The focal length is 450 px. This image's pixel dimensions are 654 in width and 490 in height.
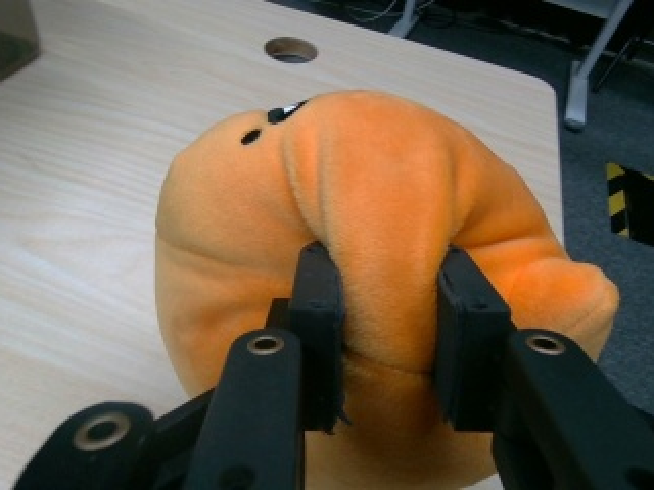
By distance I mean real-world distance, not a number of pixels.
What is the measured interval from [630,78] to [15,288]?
7.717 ft

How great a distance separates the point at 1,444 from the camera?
18.4 cm

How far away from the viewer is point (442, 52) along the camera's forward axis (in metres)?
0.450

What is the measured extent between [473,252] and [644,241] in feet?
4.661

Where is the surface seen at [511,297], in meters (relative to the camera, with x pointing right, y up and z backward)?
(0.040, -0.011, -0.094)

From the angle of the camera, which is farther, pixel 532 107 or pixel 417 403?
pixel 532 107

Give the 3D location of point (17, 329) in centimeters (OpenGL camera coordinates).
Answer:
(-14.7, -4.0, -21.4)

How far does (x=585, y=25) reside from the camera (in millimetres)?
1989

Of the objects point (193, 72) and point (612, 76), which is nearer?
point (193, 72)

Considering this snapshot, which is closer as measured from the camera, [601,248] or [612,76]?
[601,248]

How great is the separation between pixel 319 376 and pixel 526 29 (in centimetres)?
236.6

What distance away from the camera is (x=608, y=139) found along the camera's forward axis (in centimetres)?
153.8

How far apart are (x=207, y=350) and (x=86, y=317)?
149mm

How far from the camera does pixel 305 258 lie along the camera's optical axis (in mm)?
88

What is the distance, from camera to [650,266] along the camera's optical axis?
45.89 inches

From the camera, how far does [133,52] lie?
1.240ft

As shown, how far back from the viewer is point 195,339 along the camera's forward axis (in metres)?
0.106

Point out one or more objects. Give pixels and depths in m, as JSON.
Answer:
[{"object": "plush toy", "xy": [389, 215], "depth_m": 0.083}]
